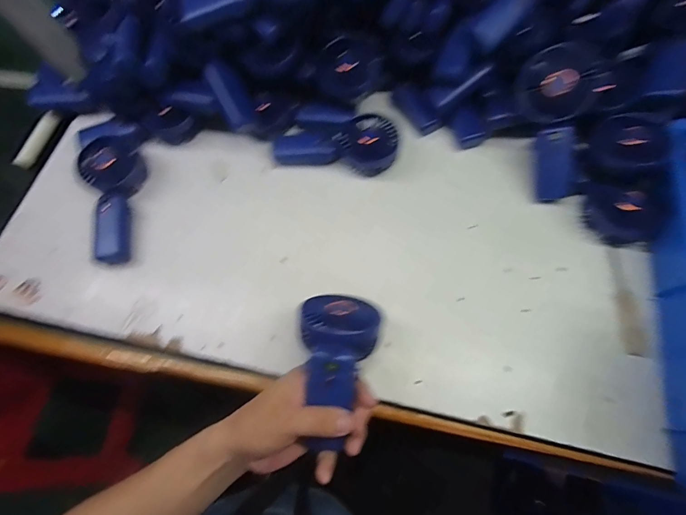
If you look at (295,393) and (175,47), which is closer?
(295,393)

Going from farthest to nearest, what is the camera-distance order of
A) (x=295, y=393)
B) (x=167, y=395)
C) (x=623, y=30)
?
(x=167, y=395), (x=623, y=30), (x=295, y=393)

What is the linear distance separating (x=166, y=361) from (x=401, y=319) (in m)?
0.297

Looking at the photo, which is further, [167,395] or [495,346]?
[167,395]

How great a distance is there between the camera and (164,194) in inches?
20.09

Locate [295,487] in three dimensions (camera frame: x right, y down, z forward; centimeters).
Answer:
(-6.2, 30.0, 46.4)

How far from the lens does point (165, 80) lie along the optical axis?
1.572ft

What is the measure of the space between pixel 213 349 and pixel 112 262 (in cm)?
18.3

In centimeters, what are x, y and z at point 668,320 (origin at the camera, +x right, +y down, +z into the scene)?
(37.3, 7.3, 40.7)

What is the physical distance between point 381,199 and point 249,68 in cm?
25.7

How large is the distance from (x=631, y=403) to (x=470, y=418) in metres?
0.184

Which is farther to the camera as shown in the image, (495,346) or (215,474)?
(495,346)

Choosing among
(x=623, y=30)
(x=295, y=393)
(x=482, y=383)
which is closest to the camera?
(x=295, y=393)

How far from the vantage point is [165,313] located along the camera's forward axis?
0.448 metres

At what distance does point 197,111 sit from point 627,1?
574 millimetres

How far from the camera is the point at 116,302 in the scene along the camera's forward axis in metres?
0.454

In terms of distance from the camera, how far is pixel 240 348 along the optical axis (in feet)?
1.409

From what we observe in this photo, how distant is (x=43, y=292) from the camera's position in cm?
46.7

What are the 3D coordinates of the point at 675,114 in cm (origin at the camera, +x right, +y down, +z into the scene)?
(42.1, -18.1, 45.0)

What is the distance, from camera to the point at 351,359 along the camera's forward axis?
12.25 inches

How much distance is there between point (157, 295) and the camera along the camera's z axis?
0.457 m

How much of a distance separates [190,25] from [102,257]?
310mm

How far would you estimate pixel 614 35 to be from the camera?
458 mm
